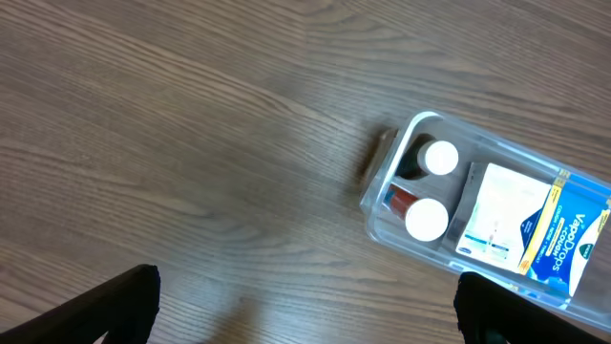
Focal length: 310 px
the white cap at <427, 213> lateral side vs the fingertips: right
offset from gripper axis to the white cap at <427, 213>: right 9.6 cm and down 6.5 cm
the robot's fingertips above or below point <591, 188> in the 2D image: below
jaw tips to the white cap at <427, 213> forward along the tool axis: 13.6 cm
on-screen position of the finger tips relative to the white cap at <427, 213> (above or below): below
